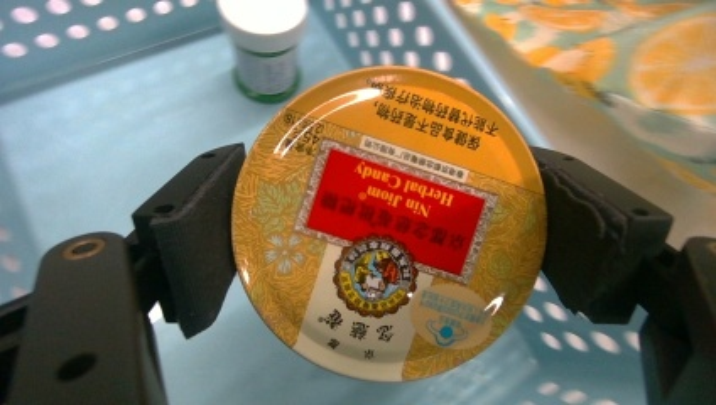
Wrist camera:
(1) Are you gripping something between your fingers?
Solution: Yes, I have something held between my two black fingers.
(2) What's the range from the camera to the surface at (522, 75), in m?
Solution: 0.235 m
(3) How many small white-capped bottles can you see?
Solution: I can see one small white-capped bottle.
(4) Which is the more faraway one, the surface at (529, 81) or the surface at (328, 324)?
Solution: the surface at (529, 81)
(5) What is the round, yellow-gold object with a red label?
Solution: It is a tin of Nin Jiom Herbal Candy.
